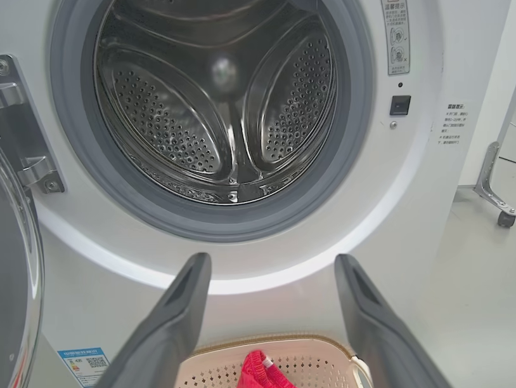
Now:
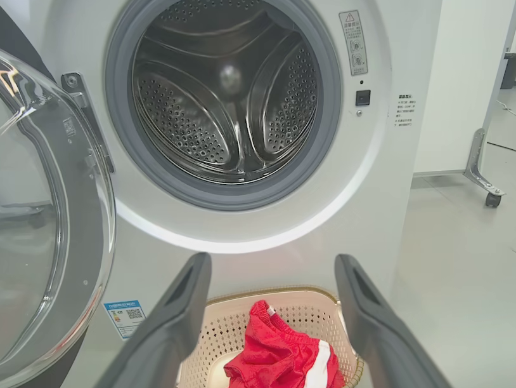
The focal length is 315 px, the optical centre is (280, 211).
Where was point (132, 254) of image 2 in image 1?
[91, 293]
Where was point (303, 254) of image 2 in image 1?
[310, 295]
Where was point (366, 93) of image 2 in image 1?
[405, 99]
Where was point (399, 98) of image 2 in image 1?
[448, 108]
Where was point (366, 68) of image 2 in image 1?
[407, 66]
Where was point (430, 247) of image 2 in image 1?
[443, 273]
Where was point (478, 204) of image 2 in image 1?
[489, 223]
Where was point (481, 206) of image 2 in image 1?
[492, 226]
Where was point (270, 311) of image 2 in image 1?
[267, 362]
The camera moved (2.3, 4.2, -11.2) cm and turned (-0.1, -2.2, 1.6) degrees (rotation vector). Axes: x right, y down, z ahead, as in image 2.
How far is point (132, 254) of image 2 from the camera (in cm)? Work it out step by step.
Match in image 1: (91, 293)
Lens distortion: small
Corrected for the turn = (91, 293) rotated by (0.1, 2.2, -1.6) degrees = (109, 296)
Parallax in y = 296 - 254 = 42 px
Pixels from centre = 296 - 211 = 85 px
Depth = (focal length × move down - pixels from centre × move ahead) / parallax = (315 × 4.2 - 85 × (-11.2)) / 42 = (1323 - (-952)) / 42 = 2275 / 42 = 54.2 cm
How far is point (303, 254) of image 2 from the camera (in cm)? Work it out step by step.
Match in image 1: (310, 295)
Lens distortion: small
Corrected for the turn = (310, 295) rotated by (0.1, 2.2, -1.6) degrees = (325, 294)
Parallax in y = 294 - 254 = 40 px
Pixels from centre = 294 - 211 = 83 px
Depth = (focal length × move down - pixels from centre × move ahead) / parallax = (315 × 4.2 - 83 × (-11.2)) / 40 = (1323 - (-929.6)) / 40 = 2252.6 / 40 = 56.3 cm
